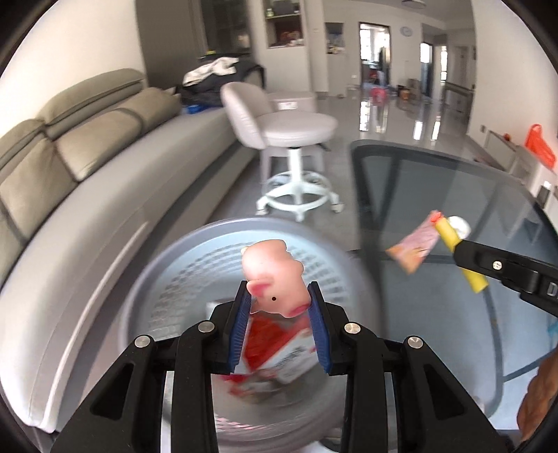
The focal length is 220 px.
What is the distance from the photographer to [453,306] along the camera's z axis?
17.3 centimetres

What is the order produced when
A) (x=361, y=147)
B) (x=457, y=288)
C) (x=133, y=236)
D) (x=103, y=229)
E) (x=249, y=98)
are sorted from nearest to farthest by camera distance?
(x=457, y=288) < (x=103, y=229) < (x=133, y=236) < (x=361, y=147) < (x=249, y=98)

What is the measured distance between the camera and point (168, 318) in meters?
0.241

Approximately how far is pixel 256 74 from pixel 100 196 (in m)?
1.011

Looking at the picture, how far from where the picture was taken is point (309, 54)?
1586mm

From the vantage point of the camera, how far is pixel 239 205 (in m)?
1.030

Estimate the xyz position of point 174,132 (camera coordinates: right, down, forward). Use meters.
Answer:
(-0.375, -0.363, 0.644)

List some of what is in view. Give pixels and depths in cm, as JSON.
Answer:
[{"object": "red-and-white packet", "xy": [279, 345], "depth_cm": 25.6}, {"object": "pink pig toy", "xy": [272, 275], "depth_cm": 10.6}, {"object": "trash basket", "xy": [195, 251], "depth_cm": 26.2}]

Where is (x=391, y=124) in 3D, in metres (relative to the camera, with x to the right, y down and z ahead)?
(1.425, -1.375, 2.171)

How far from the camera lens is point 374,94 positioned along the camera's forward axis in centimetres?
327.4

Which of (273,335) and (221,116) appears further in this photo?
(221,116)

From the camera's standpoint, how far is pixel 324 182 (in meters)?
0.928

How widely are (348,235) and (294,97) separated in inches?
26.96

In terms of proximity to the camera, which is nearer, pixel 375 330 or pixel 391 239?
pixel 375 330

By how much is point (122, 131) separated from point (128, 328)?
94.6 centimetres

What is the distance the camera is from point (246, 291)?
0.104 m

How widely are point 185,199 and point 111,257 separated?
332 mm

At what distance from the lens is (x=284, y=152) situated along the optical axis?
1.022 m
